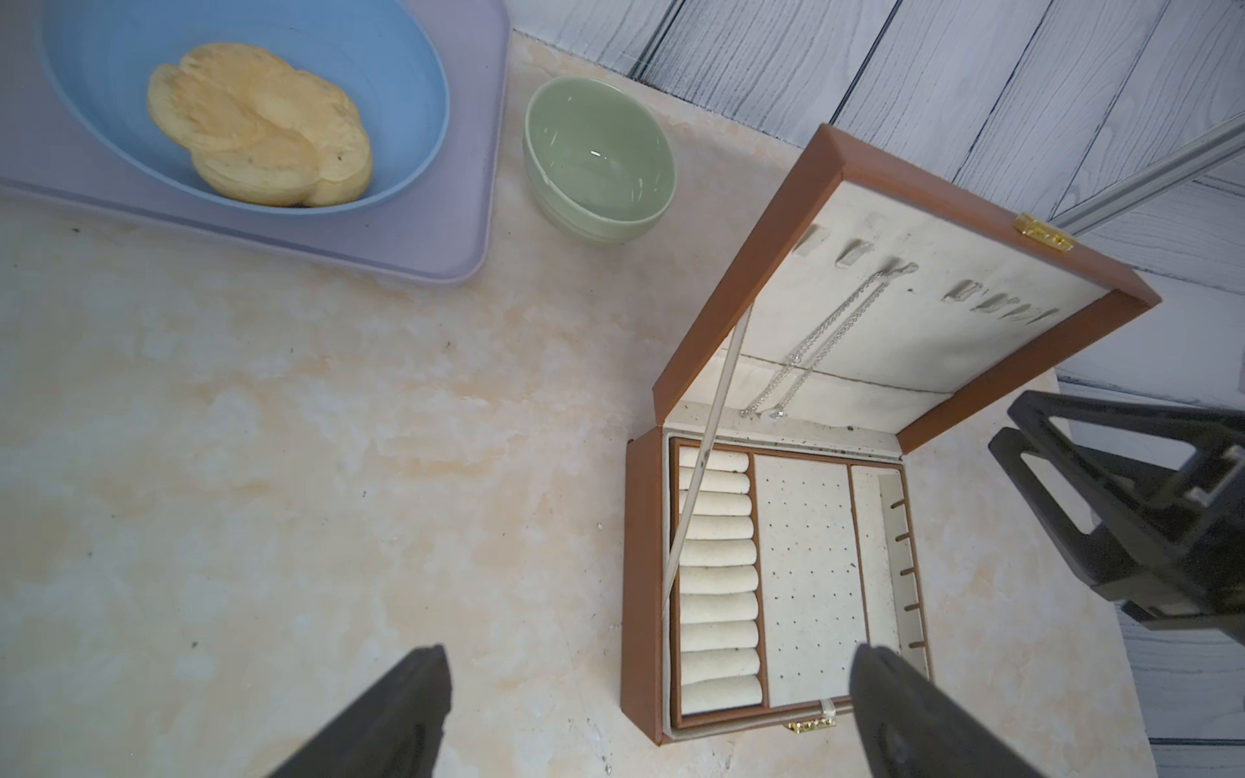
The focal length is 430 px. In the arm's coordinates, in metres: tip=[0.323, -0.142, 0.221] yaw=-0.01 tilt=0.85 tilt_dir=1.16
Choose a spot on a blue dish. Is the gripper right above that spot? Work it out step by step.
Blue dish: pixel (410, 82)
Spot straight below the gripper: (503, 587)
Offset right in the image ~ -0.095 m
Offset up in the image ~ 0.322 m
Image right, in the arm's axes = (cos(yaw), sin(yaw)) = (cos(-0.01), sin(-0.01)) = (1.000, -0.010)
Image up, in the arm's axes = (-sin(yaw), cos(yaw)) = (0.010, 1.000)
Move = offset right * image right + offset up * image up = -0.095 * (1.000, -0.010) + 0.322 * (0.010, 1.000) = (-0.092, 0.323) m
New position = tip + move = (0.323, -0.142) + (-0.092, 0.323) = (0.231, 0.181) m
Length of the move = sqrt((-0.092)**2 + 0.323**2) = 0.336 m
Lined up (within 0.02 m)? 0.336 >= 0.02, so no
